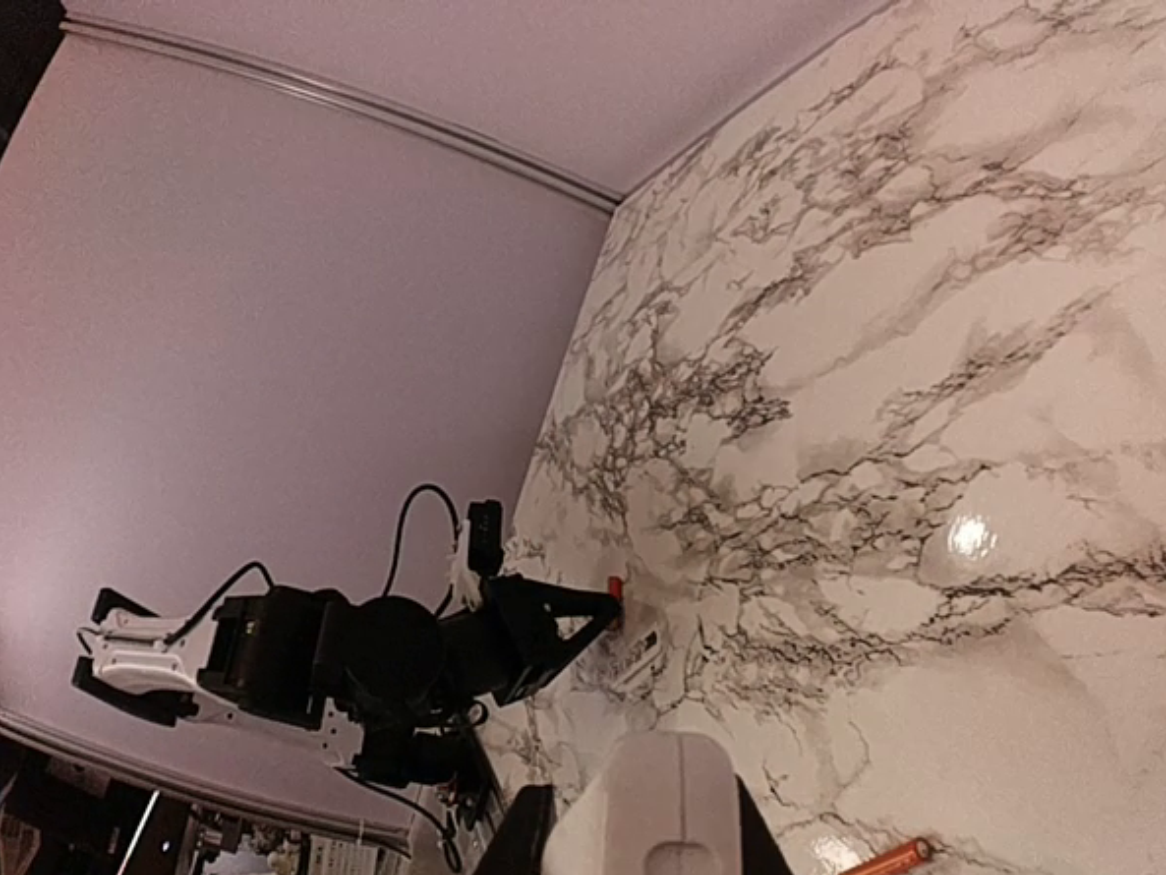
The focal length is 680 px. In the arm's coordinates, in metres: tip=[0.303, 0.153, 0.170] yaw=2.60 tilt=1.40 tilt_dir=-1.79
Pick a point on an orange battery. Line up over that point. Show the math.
Orange battery: pixel (907, 856)
Where the gripper would land: (1093, 809)
Gap right in the image ≈ -0.071 m
Gap up in the image ≈ 0.006 m, ignoring height (the point only appears below the landing spot because of the viewpoint)
Image right, in the arm's axes = (cos(yaw), sin(yaw)) = (cos(2.60), sin(2.60)) = (-0.857, 0.516)
Image up, in the arm's axes = (-sin(yaw), cos(yaw)) = (-0.516, -0.857)
Move = gap right · image right + gap up · image up = -0.071 · (-0.857, 0.516) + 0.006 · (-0.516, -0.857) = (0.058, -0.042) m
New position = tip + move = (0.303, 0.153) + (0.058, -0.042) = (0.361, 0.111) m
Distance to move = √(0.058² + (-0.042)²) = 0.072 m
Lined up before the move (within 0.02 m)? 0.072 ≥ 0.02, so no
